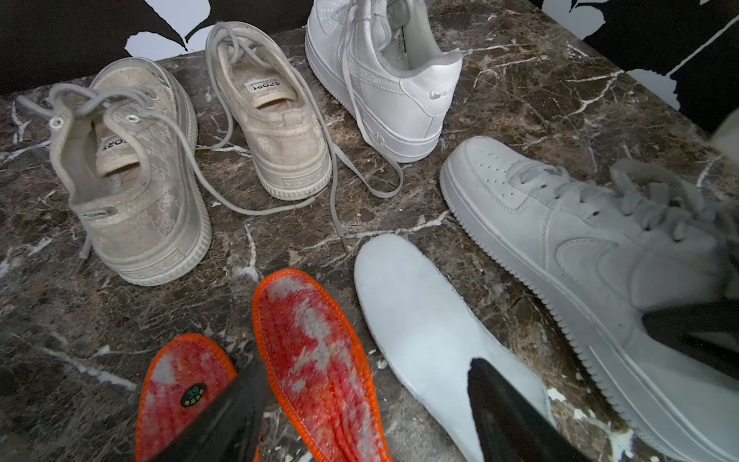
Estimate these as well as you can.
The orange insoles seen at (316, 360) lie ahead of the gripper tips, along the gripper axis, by 0.077 m.
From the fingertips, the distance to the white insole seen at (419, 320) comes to 0.134 m.
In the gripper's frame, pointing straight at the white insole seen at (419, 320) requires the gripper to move down.
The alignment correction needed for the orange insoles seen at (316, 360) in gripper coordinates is 0.038 m to the left and 0.097 m down.
